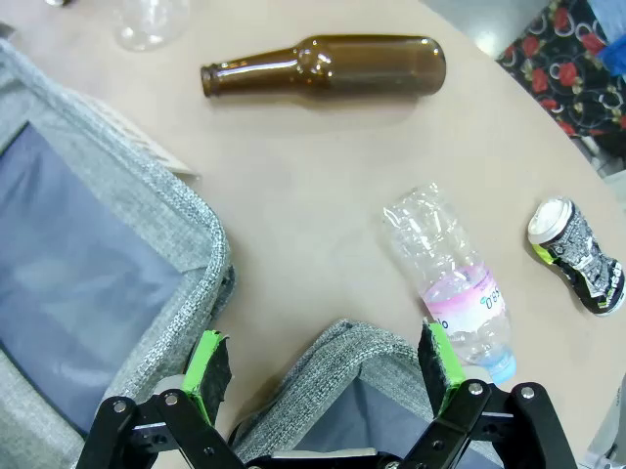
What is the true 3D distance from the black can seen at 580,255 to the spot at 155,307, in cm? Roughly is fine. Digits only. 36
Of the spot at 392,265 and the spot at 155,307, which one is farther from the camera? spot at 392,265
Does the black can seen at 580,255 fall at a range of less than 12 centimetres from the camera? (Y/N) N.
